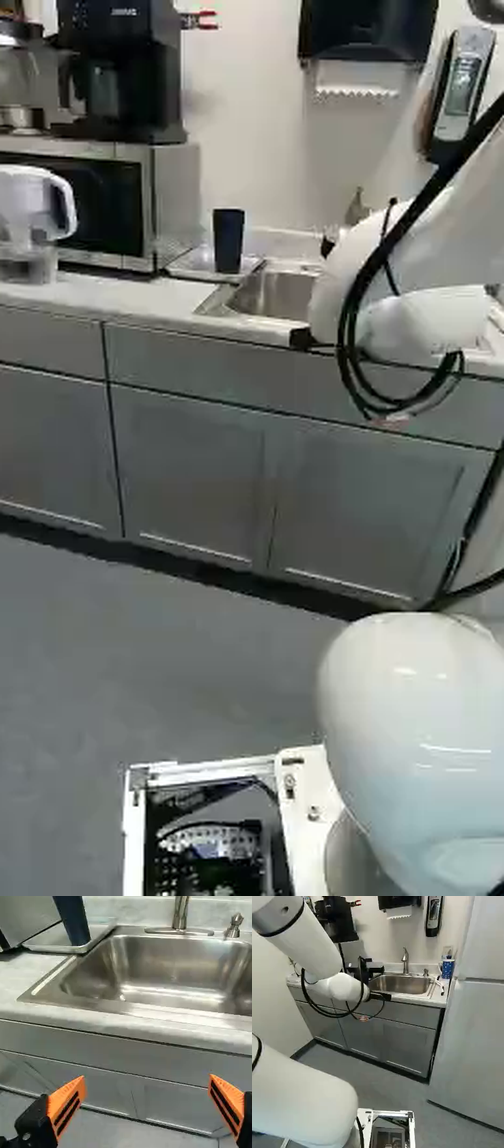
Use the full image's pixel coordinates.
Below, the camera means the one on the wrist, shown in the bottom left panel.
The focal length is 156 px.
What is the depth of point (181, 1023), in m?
0.288
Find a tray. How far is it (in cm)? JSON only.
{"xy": [88, 946], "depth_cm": 47.3}
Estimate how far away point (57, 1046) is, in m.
0.401
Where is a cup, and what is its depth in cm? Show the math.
Pixel: (69, 914)
Edge pixels: (60, 914), (84, 908)
Span in the image = √((84 - 60)² + (914 - 908)²) = 25 px
Real span ≈ 7.4 cm
Depth = focal length × real span / span in the image = 156 × 7.4 / 25 = 46.2 cm
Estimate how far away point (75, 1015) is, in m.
0.308
